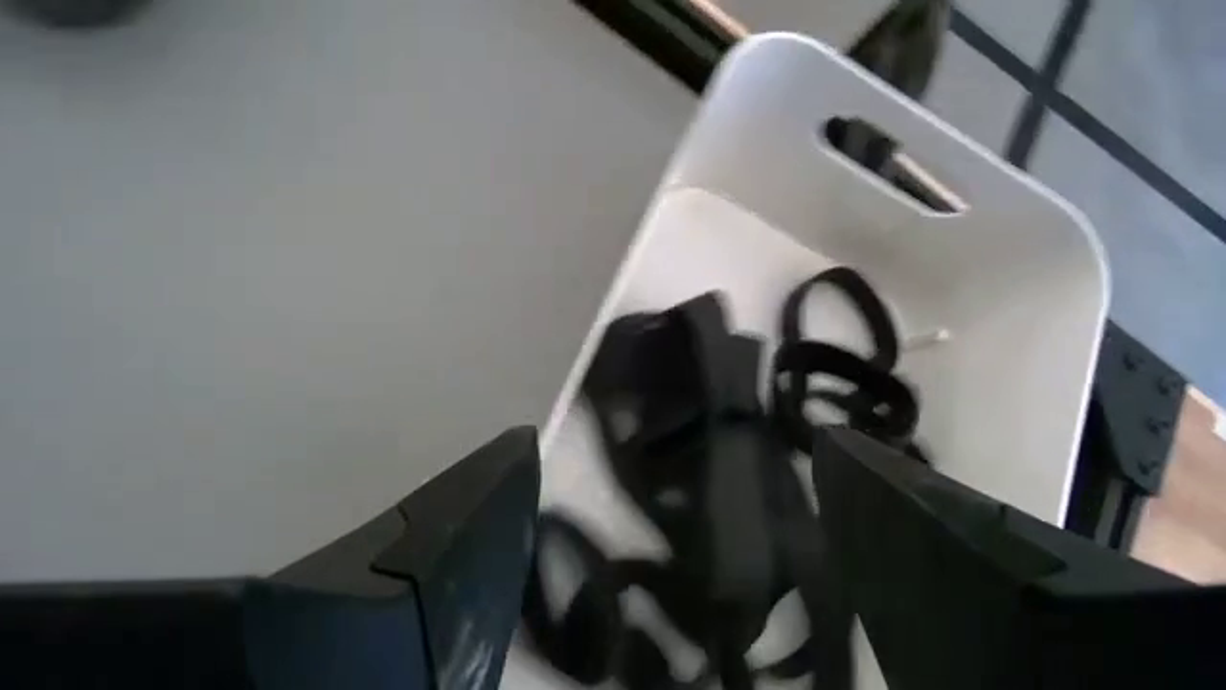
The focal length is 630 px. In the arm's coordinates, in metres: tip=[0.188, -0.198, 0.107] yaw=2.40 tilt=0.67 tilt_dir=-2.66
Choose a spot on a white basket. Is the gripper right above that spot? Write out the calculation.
White basket: pixel (769, 211)
Where the gripper would land: (573, 482)
Offset right in the image ≈ 0.074 m
Offset up in the image ≈ 0.106 m
Image right, in the arm's axes = (cos(yaw), sin(yaw)) = (cos(2.40), sin(2.40)) = (-0.737, 0.675)
Image up, in the arm's axes = (-sin(yaw), cos(yaw)) = (-0.675, -0.737)
Move = offset right * image right + offset up * image up = 0.074 * (-0.737, 0.675) + 0.106 * (-0.675, -0.737) = (-0.126, -0.028) m
Target = tip + move = (0.188, -0.198) + (-0.126, -0.028) = (0.062, -0.226) m
Length of the move = sqrt((-0.126)^2 + (-0.028)^2) = 0.129 m
Lined up (within 0.02 m)? 0.129 >= 0.02, so no
